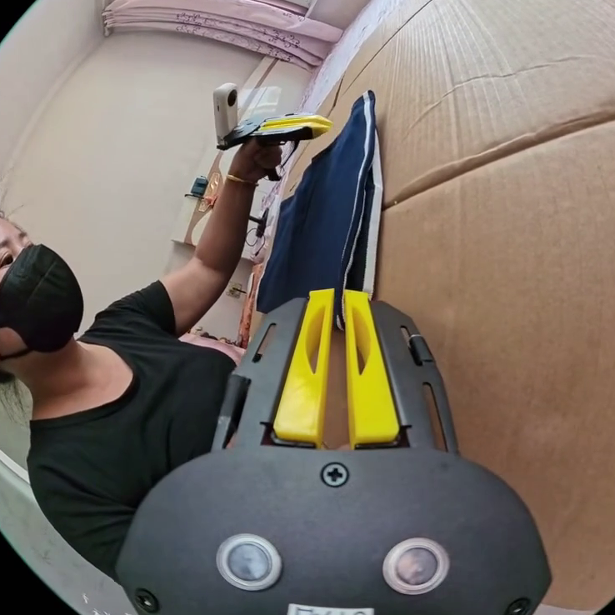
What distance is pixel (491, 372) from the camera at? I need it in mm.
around 155 millimeters
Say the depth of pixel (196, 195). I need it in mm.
around 2512 millimeters
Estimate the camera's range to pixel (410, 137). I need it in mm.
around 313 millimeters
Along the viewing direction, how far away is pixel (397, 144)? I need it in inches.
around 13.7 inches
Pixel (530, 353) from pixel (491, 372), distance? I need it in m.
around 0.038 meters
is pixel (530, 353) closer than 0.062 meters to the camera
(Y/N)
N
